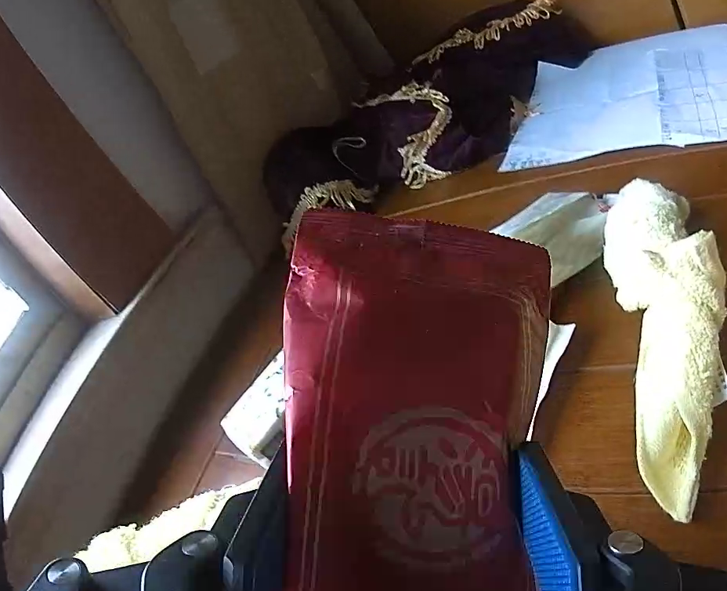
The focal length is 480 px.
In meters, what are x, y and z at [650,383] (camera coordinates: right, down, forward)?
(0.113, 0.034, 0.165)

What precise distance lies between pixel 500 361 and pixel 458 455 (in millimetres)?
26

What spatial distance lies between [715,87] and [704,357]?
327mm

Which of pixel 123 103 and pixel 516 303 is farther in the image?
pixel 123 103

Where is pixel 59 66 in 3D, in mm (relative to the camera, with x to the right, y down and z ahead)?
(-303, -227, 366)

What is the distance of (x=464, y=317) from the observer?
0.121m

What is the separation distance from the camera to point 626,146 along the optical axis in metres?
0.325

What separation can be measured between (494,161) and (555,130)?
6.6cm

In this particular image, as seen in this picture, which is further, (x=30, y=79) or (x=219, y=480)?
(x=30, y=79)

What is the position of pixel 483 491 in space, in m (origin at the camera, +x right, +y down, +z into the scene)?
(0.027, 0.045, 0.101)

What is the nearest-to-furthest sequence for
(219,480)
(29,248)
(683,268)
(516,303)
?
(516,303), (683,268), (219,480), (29,248)

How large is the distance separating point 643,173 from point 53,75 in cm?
52.1

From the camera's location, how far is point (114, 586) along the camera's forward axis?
6.7 cm

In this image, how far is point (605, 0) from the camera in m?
0.462

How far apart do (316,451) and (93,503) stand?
365 millimetres

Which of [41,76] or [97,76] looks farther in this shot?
[97,76]

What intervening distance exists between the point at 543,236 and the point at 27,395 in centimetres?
48.4

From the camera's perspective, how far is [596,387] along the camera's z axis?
0.205 meters

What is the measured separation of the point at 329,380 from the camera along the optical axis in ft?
0.376

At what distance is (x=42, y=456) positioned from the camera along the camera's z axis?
1.023ft

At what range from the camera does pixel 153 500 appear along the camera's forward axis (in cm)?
34.1

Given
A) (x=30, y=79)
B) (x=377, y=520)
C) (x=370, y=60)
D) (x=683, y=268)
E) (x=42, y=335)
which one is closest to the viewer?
(x=377, y=520)

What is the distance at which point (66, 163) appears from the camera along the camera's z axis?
1.228ft
